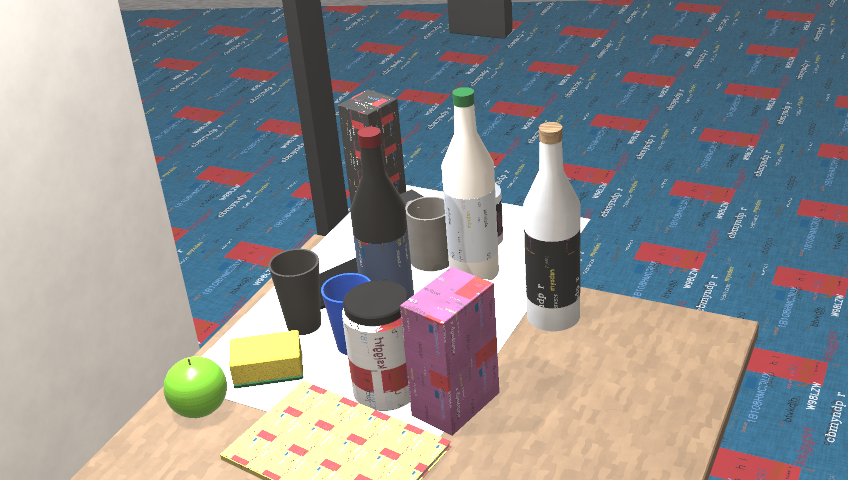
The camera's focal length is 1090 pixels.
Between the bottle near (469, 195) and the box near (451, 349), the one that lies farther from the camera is the bottle.
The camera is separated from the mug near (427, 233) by 1.6 m.
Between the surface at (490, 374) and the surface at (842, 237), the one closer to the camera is the surface at (490, 374).
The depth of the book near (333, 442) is 1.4 m.
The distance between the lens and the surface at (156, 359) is 2.0 m.
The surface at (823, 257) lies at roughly 3.0 m from the camera.
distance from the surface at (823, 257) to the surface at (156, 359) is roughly 1.9 m
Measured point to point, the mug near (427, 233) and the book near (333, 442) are 0.4 m apart.
